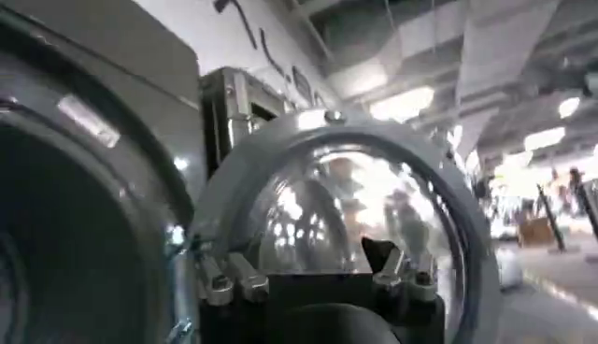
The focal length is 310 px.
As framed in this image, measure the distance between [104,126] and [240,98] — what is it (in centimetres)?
32.1

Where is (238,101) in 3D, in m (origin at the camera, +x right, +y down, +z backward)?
(-0.125, -0.152, -0.663)

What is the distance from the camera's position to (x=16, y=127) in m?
0.311

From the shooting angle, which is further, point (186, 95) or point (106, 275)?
point (186, 95)

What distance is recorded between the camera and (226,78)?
0.662 meters

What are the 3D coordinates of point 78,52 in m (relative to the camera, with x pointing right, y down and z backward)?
(-0.275, -0.151, -0.386)

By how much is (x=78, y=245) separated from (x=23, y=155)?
113 millimetres

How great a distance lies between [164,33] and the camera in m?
0.535

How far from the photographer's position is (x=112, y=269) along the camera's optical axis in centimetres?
37.2

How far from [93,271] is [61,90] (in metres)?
0.216

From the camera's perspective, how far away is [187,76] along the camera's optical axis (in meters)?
0.564

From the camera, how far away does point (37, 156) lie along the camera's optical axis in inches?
12.87

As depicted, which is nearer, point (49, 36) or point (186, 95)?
point (49, 36)

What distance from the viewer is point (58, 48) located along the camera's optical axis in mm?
362

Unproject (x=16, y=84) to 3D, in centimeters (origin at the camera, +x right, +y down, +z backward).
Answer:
(-29.2, -9.1, -31.9)

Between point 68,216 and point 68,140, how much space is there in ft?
0.284

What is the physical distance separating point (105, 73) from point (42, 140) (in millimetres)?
131

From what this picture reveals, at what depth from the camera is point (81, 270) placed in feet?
1.167

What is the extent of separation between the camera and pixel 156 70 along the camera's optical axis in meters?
0.498

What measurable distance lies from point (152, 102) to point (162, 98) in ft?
0.075
